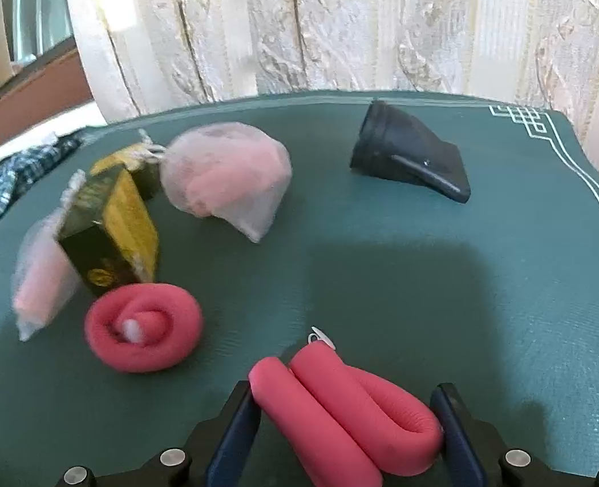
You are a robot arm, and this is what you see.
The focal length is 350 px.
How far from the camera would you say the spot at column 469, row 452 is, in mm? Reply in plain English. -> Looks like 67 mm.
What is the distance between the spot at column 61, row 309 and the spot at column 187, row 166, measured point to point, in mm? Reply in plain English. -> About 131 mm.
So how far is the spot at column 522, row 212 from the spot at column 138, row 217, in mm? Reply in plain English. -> It comes to 247 mm.
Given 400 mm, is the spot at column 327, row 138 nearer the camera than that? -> yep
